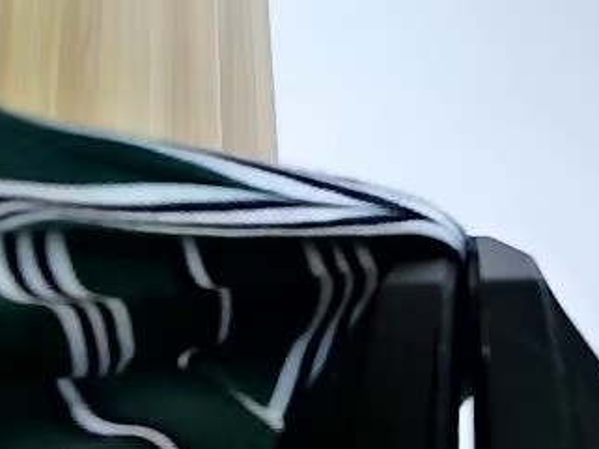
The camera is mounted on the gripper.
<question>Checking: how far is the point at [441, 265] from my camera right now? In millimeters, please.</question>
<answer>I'd estimate 76 mm.</answer>
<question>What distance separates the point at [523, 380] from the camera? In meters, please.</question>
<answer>Its depth is about 0.058 m.</answer>
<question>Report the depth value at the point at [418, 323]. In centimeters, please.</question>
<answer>That's 6.6 cm.</answer>
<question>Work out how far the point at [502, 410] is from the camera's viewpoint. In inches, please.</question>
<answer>The camera is 2.2 in from the point at [502, 410].</answer>
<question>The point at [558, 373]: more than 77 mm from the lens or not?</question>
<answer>no</answer>
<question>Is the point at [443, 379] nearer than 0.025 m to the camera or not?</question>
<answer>no</answer>
